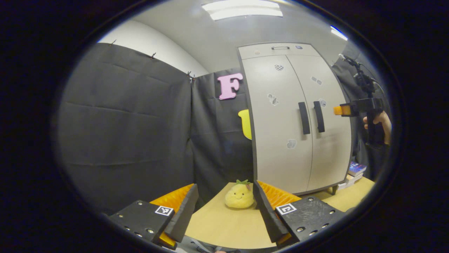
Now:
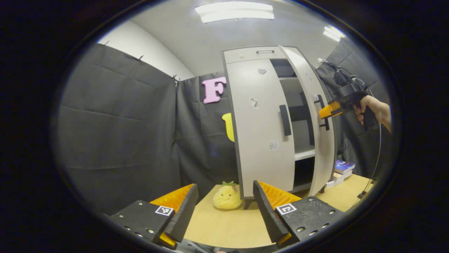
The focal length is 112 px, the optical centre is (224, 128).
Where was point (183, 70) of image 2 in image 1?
[197, 67]
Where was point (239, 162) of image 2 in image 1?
[255, 160]
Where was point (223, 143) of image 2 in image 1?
[239, 140]
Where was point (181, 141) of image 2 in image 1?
[195, 138]
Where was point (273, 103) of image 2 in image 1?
[292, 100]
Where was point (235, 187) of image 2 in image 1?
[248, 186]
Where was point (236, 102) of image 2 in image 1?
[253, 98]
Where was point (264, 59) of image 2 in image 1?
[280, 55]
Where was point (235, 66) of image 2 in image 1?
[251, 62]
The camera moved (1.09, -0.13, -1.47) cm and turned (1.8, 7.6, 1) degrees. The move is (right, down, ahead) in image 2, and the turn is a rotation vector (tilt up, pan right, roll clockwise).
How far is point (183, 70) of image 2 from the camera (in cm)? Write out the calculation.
Match in image 1: (197, 67)
Lens distortion: too large to triangulate
Depth ≈ 230.3 cm
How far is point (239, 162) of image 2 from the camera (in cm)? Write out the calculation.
Match in image 1: (255, 160)
Lens distortion: too large to triangulate
Depth ≈ 50.8 cm
